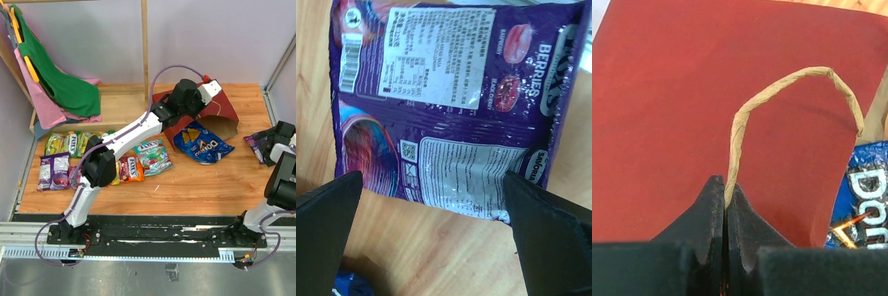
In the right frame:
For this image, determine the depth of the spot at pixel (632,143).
24.3cm.

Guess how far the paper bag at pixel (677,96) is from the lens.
24.9cm.

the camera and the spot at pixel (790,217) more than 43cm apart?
No.

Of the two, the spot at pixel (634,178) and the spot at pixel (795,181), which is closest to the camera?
The spot at pixel (795,181).

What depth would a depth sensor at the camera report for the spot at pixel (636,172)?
23.4cm.

